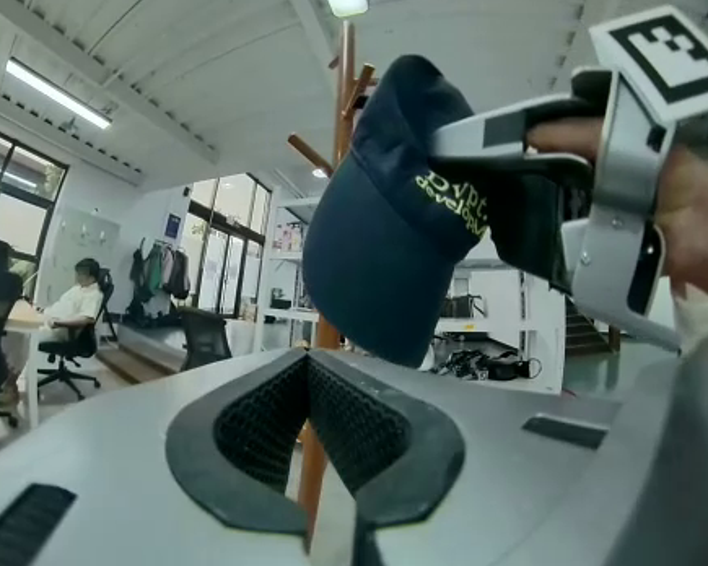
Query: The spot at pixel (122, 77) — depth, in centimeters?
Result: 102.9 centimeters
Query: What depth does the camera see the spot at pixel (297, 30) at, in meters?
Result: 1.033 meters
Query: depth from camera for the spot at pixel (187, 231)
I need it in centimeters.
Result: 386.8 centimeters
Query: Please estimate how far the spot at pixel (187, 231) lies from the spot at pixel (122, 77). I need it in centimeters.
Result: 318.5 centimeters
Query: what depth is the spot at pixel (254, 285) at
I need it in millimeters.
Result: 5510 millimeters
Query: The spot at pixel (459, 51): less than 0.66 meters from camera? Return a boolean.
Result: false
